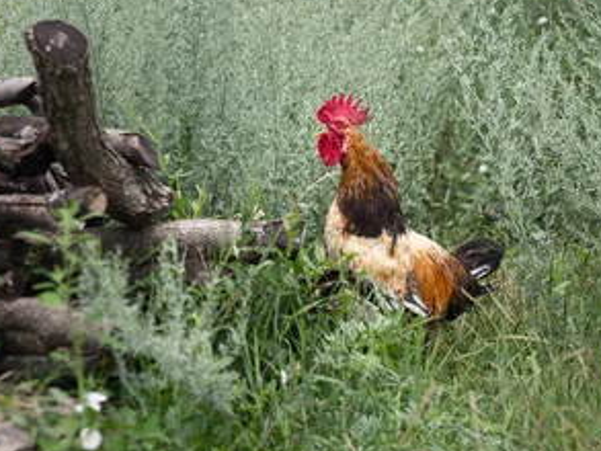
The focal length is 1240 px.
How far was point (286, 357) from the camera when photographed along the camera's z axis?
12.0 feet

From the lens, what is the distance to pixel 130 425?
9.33ft

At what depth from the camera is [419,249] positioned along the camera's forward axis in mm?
3992

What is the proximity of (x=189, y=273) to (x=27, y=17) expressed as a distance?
1.88 meters

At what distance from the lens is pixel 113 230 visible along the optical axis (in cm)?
344

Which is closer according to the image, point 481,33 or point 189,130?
point 189,130

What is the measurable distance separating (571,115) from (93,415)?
2.27 metres

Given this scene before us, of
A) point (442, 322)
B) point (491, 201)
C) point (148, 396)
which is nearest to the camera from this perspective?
point (148, 396)

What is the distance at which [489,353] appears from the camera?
4036mm

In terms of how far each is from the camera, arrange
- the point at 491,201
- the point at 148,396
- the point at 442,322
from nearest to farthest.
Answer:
the point at 148,396
the point at 442,322
the point at 491,201

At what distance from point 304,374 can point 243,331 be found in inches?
10.4

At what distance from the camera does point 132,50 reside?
4.66 meters

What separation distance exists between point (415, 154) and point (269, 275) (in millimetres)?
1688

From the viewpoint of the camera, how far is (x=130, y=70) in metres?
4.65

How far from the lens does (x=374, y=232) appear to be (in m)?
3.96

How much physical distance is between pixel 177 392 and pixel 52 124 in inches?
28.3

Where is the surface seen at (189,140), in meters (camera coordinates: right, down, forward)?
(-0.42, -0.32, 4.70)

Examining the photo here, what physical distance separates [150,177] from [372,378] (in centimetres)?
85

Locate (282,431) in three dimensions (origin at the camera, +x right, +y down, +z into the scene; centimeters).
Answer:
(-5, 53, 322)

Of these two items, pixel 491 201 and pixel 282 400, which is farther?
pixel 491 201

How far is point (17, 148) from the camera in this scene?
3402 millimetres

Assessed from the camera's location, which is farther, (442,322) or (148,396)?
(442,322)

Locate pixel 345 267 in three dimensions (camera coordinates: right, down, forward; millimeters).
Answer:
(139, 129, 3827)
